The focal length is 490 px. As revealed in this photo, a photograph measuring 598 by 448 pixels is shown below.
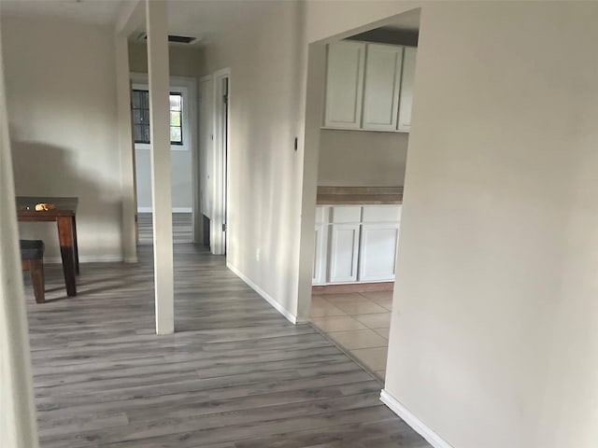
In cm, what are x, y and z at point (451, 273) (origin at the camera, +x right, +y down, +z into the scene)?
(70, 23, 224)

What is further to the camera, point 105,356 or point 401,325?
point 105,356

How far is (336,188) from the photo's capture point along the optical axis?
15.6ft

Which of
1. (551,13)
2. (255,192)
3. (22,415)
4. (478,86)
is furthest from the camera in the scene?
(255,192)

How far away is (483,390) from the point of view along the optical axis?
208 centimetres

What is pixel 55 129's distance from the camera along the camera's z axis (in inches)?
198

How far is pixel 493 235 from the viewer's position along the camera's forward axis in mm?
1999

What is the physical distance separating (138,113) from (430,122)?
23.4 ft

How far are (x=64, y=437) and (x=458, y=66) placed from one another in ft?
8.21

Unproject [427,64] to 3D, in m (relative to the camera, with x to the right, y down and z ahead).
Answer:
(0.62, -0.77, 2.34)

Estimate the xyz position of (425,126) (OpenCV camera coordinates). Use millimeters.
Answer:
(617, -476, 2373)

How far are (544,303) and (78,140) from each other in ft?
15.7

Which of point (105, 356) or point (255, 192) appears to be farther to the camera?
point (255, 192)

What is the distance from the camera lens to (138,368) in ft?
9.93

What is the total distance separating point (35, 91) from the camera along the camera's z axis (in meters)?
4.91

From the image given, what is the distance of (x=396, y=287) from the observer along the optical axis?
2639mm

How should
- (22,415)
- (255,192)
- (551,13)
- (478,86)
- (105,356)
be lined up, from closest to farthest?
1. (22,415)
2. (551,13)
3. (478,86)
4. (105,356)
5. (255,192)

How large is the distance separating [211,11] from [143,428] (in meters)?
3.28

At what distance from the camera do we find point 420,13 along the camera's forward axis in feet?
7.73

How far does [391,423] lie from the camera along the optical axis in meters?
2.57

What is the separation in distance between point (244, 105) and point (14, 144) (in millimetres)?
2385

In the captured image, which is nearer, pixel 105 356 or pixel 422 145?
pixel 422 145

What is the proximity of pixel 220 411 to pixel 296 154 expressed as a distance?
1.94m
